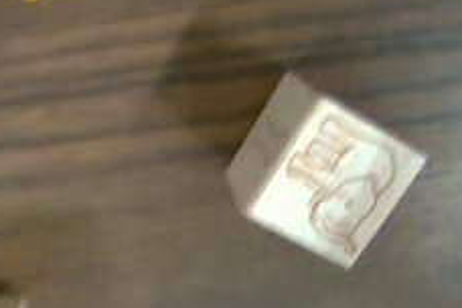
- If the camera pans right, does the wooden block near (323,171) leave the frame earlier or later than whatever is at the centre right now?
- Later.
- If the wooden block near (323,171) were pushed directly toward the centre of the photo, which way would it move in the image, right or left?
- Left.
